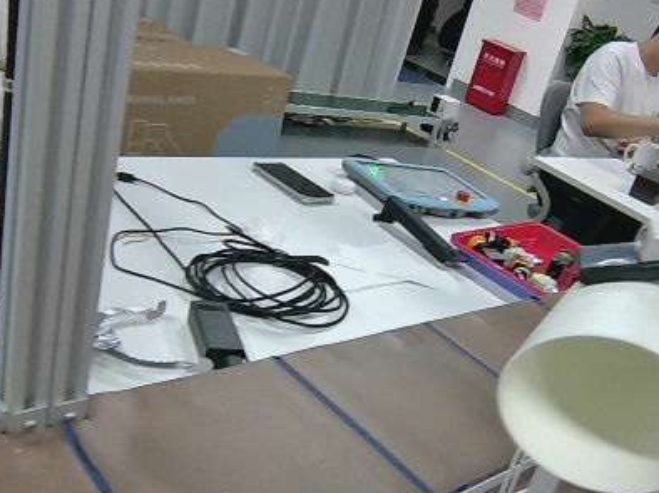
The point at x=102, y=169 and the point at x=121, y=69: distance?
[1] 0.01 m
[2] 0.03 m
[3] 0.07 m
[3] 0.07 m
What's the depth to the point at x=102, y=169?
[1] 1.28 m
[2] 0.55 m
[3] 0.84 m
[4] 0.36 m
[2] 0.55 m
How far would I have to move to get from the point at x=288, y=256 to the point at x=67, y=388 in a straight line?
[1] 0.59 m
[2] 1.21 m
[1] 0.59 m
What's the camera depth reading for the point at x=213, y=167?
[1] 3.17 m
[2] 1.47 m
[2] 1.47 m
Between the point at x=121, y=69 and the point at x=305, y=363, which is at greater depth?
[1] the point at x=121, y=69
[2] the point at x=305, y=363
[2] the point at x=305, y=363
Can you tell if the point at x=67, y=388 is more than 1 m away from the camera?
[1] No
[2] Yes
[1] No
Let me know the depth of the point at x=288, y=256.
[1] 1.18 m
[2] 0.54 m
[1] 1.18 m
how far between the point at x=305, y=363 and the point at x=213, y=167
[1] 0.73 m
[2] 0.47 m
[3] 0.30 m
[1] 0.73 m
